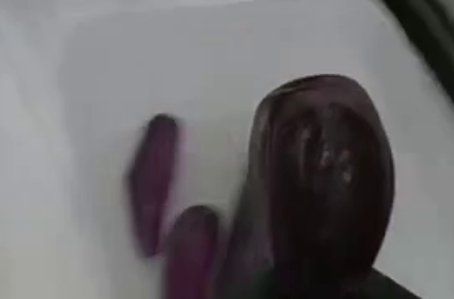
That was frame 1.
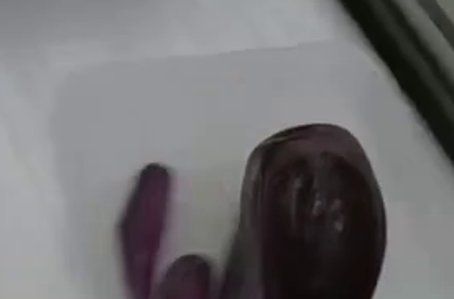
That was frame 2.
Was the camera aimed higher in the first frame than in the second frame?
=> No.
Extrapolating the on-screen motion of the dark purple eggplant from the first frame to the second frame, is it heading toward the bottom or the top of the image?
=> The bottom.
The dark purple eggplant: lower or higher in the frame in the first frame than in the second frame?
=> Higher.
